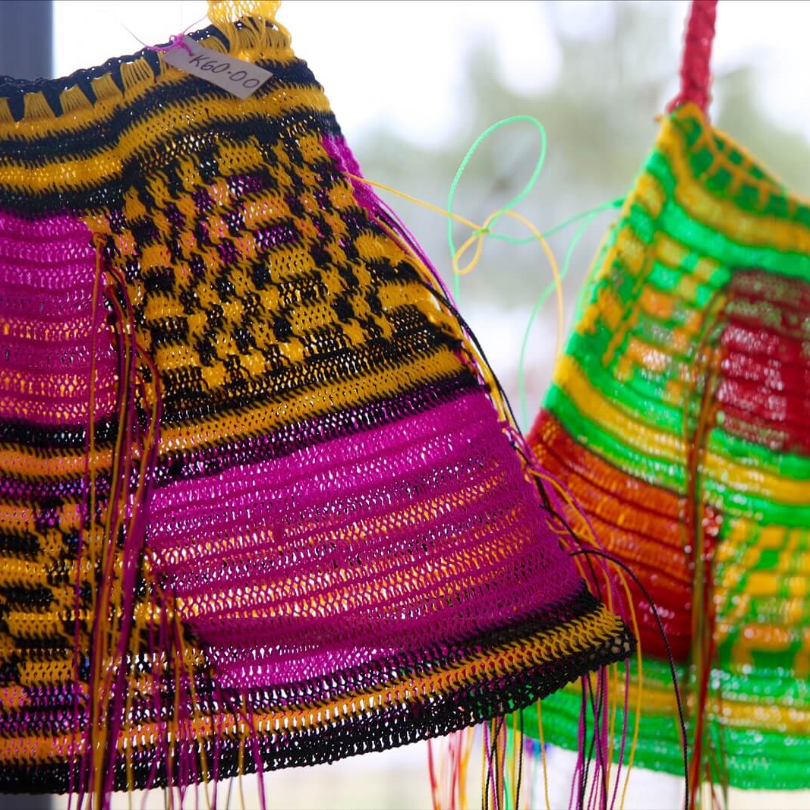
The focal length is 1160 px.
**Question:** Tell me the distance from the viewpoint to the white price tag seen at <219, 68>. [cm] Number only.
**Answer:** 55.6

**Question:** How long is the white price tag seen at <219, 68> in reality? [cm] Number only.
**Answer:** 5.0

